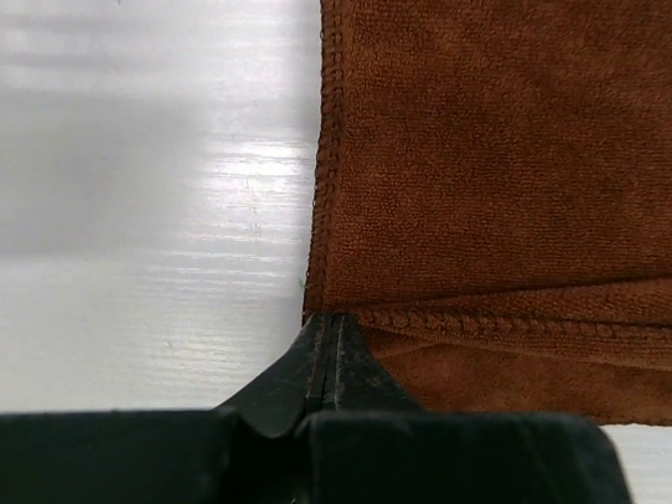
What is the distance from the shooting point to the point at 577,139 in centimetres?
13.7

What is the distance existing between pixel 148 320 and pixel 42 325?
0.119ft

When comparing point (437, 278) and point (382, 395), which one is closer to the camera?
point (382, 395)

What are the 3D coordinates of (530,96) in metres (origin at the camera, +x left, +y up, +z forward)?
(-0.055, 0.044, 0.136)

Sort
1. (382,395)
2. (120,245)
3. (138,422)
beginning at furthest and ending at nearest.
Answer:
(120,245), (382,395), (138,422)

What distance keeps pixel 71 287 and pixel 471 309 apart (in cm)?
12.9

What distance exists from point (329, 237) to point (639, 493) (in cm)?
14.2

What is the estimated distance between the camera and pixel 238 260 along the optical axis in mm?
157

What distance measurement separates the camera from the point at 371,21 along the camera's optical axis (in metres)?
0.14

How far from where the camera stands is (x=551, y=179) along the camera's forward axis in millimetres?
140

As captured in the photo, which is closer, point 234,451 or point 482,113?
point 234,451

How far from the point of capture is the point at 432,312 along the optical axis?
0.472 feet

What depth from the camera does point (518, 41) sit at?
13.4cm

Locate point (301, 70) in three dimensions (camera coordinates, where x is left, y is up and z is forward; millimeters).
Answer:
(10, 54, 146)

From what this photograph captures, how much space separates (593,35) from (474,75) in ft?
0.11

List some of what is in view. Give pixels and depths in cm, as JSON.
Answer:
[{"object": "towel", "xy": [523, 150], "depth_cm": 13.9}]

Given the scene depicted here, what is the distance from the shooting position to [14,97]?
151mm

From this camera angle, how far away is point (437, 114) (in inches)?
5.47
